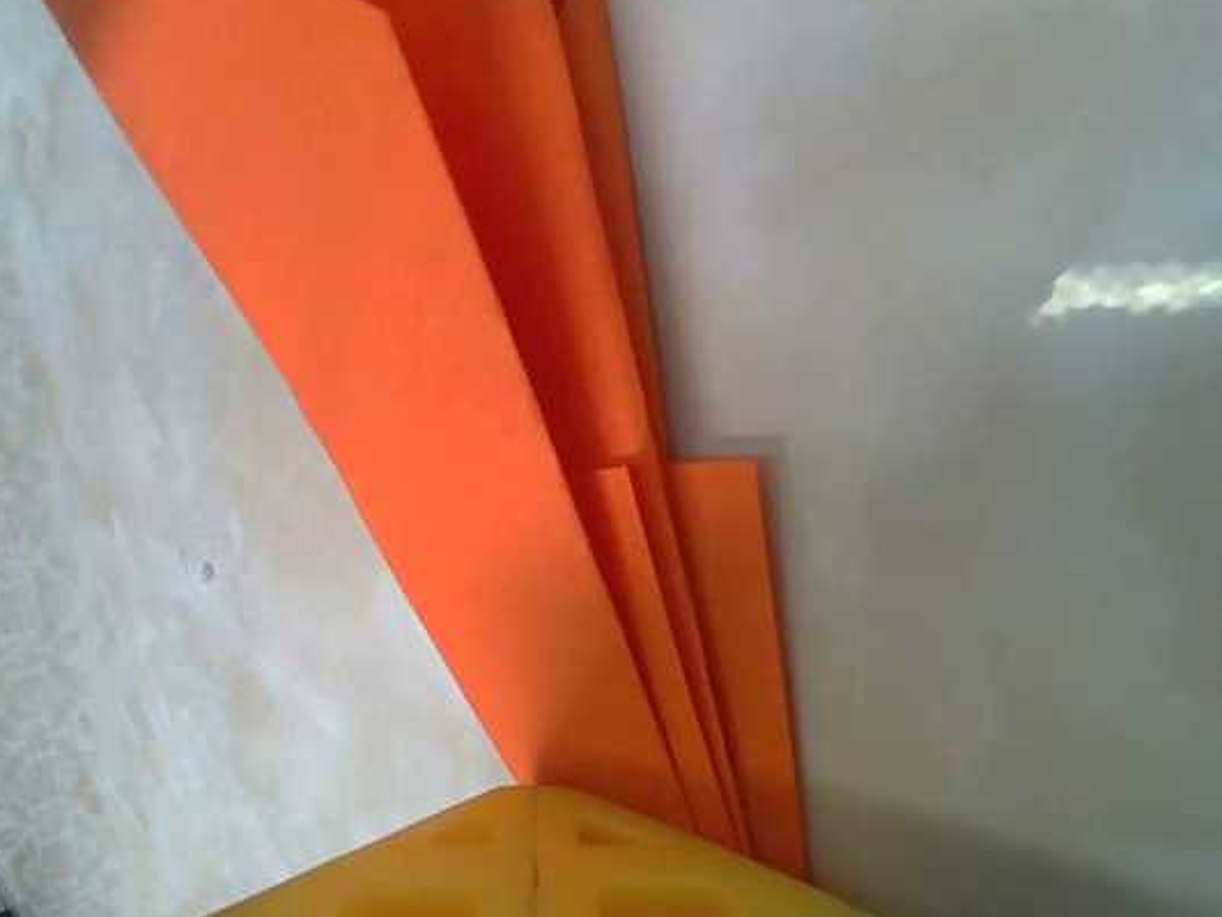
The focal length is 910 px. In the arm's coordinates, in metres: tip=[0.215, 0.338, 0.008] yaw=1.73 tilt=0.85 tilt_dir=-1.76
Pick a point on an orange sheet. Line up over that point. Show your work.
Orange sheet: at (478, 506)
Spot straight below the gripper: (562, 824)
Gap right in the image ≈ -0.001 m
Gap up in the image ≈ 0.036 m
Image right, in the arm's axes = (cos(yaw), sin(yaw)) = (cos(1.73), sin(1.73)) = (-0.159, 0.987)
Image up, in the arm's axes = (-sin(yaw), cos(yaw)) = (-0.987, -0.159)
Move = gap right × image right + gap up × image up = -0.001 × (-0.159, 0.987) + 0.036 × (-0.987, -0.159) = (-0.035, -0.007) m
Goal = tip + move = (0.215, 0.338) + (-0.035, -0.007) = (0.180, 0.331) m
Distance to move = √((-0.035)² + (-0.007)²) = 0.036 m
Already lined up (within 0.02 m)? 0.036 ≥ 0.02, so no
